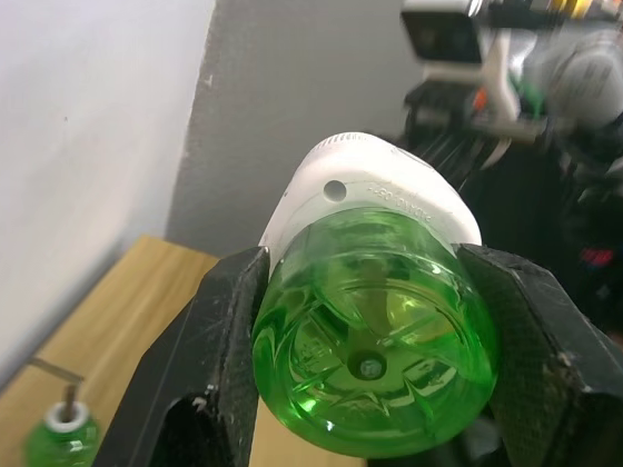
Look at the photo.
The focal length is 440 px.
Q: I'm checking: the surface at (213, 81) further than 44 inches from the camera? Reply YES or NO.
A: NO
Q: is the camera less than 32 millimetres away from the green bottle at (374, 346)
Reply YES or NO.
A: NO
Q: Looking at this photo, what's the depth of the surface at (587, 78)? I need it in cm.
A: 24.0
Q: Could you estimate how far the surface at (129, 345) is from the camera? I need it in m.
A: 0.408
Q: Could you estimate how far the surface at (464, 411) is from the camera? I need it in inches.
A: 3.1
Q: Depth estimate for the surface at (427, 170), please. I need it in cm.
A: 11.1
